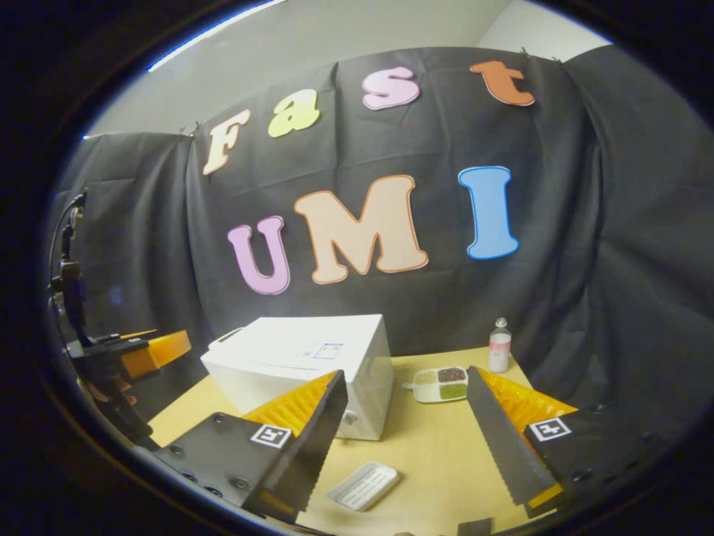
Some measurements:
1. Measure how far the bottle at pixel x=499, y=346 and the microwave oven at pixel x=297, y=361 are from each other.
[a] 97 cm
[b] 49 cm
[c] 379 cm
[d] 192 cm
b
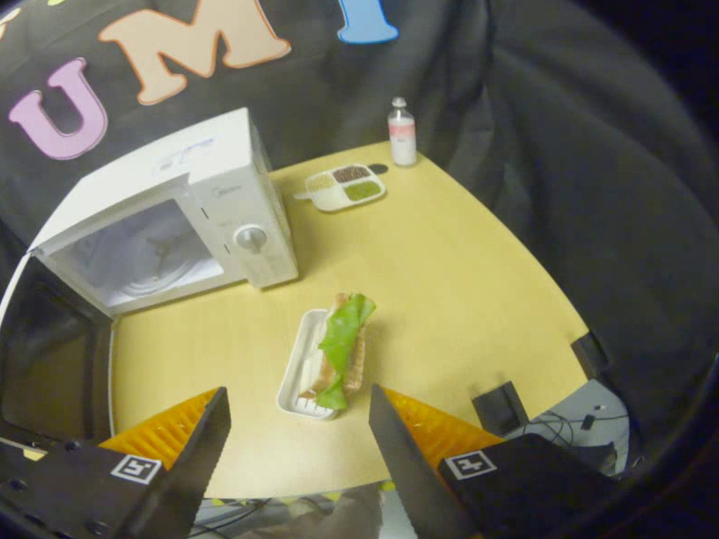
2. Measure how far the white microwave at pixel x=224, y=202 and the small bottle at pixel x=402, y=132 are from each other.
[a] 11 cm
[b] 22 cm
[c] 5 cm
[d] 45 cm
d
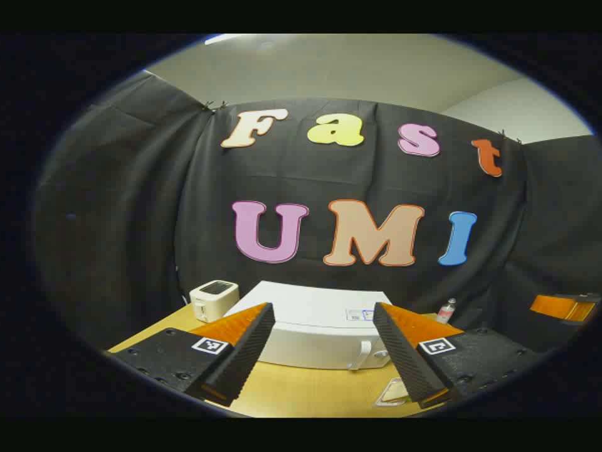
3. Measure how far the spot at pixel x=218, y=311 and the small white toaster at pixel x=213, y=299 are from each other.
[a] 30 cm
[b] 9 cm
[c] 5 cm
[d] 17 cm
c
